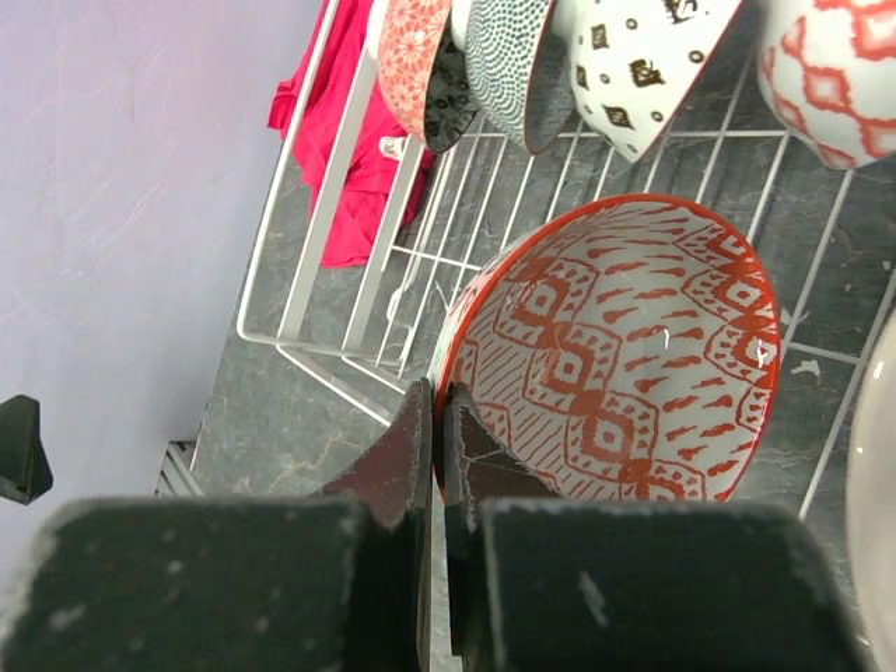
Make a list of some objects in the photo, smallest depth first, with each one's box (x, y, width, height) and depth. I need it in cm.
- white plate: [847, 319, 49, 352]; 16.1 cm
- teal patterned bowl: [466, 0, 109, 154]; 22.3 cm
- white dish rack: [237, 0, 659, 517]; 41.9 cm
- pink cloth: [267, 0, 167, 266]; 47.6 cm

